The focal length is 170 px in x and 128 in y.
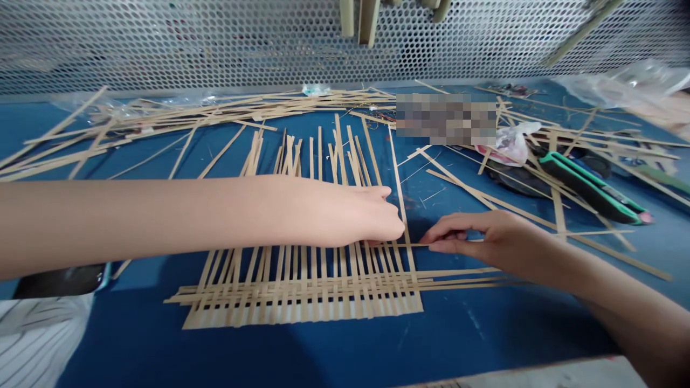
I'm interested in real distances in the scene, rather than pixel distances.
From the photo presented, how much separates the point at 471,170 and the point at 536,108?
296 mm

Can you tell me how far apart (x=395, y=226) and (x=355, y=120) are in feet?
1.01

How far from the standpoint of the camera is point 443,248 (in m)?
0.17

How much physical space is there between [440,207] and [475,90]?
1.383 feet

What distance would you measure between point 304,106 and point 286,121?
61mm

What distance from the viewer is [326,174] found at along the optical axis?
0.831 ft

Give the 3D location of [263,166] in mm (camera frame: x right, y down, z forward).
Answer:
(-130, -54, 261)

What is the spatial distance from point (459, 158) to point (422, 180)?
0.09m

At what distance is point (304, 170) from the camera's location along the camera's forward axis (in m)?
0.25

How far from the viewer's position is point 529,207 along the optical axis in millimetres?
229

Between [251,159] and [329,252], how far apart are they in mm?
189

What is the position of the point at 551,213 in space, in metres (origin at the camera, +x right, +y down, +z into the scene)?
(0.268, 0.036, 0.223)

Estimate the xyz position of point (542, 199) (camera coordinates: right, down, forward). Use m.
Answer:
(0.268, 0.011, 0.233)

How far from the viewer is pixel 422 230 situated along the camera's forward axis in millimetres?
198

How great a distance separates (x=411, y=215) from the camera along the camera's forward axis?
0.698 ft

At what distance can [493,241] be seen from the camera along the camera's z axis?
143 mm

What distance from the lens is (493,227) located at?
0.14 m

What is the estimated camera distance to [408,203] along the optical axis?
0.23m
